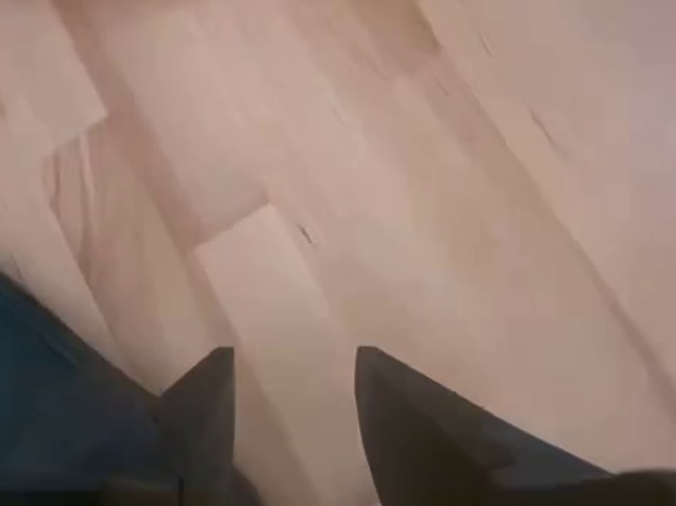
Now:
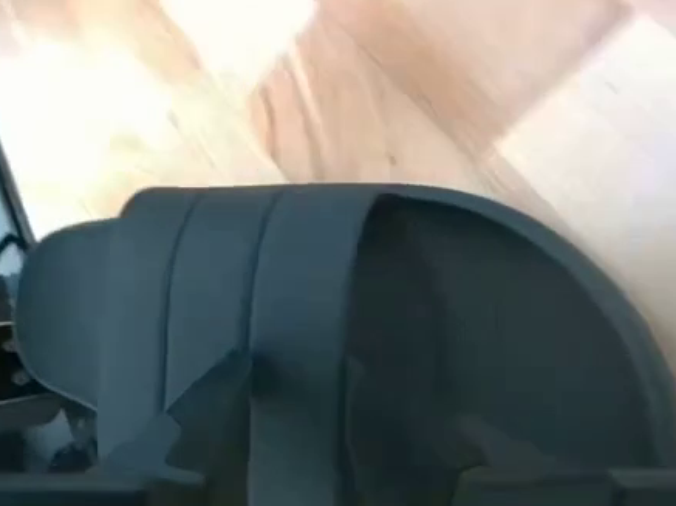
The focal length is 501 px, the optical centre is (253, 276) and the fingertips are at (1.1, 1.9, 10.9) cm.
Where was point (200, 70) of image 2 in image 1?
[4, 120]
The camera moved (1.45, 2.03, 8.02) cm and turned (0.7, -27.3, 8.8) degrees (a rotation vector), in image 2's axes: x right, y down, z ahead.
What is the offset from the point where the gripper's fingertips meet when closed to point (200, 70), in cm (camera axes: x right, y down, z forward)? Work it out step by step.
In image 1: (4, 120)
Lens distortion: small
Corrected for the turn = (4, 120) rotated by (-0.7, 27.3, -8.8) degrees = (243, 162)
Disparity in y = 162 - 70 = 92 px
Pixels from centre = 162 - 276 = -114 px
Depth = (focal length × move down - pixels from centre × move ahead) / disparity = (501 × 2.03 - (-114) × 8.02) / 92 = (1017.03 - (-914.28)) / 92 = 1931.31 / 92 = 21.0 cm
Right of the camera = (x - centre x) × depth / focal length = (200 - 253) × 21.0 / 501 = -2.2 cm
Down from the camera = (y - centre y) × depth / focal length = (70 - 276) × 21.0 / 501 = -8.6 cm
Offset = (right, down, depth) - fingertips = (-2.2, -8.6, 21.0) - (1.1, 1.9, 10.9) = (-3.3, -10.5, 10.1) cm
Would closing now pinch that exact spot? no
